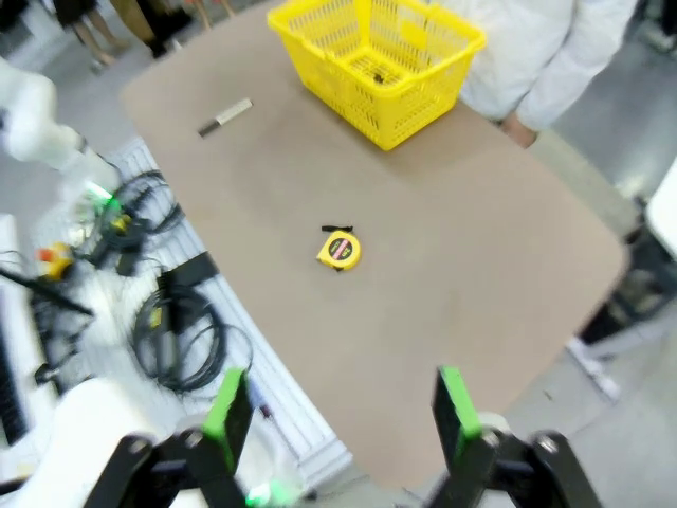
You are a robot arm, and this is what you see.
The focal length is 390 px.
- Let me know the depth of point <465, 355>. Report lengths in m. Return JSON.
- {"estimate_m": 0.533}
- I want to know how far point <425, 320> is from the camera. Report lengths in m. Return JSON.
- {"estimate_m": 0.568}
- Is it the case that point <214, 195> is closer to the camera than point <596, 253>? Return JSON.
- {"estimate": false}
- Check whether the distance from the camera to point <61, 256> exceeds 0.78 m. Return JSON.
- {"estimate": true}
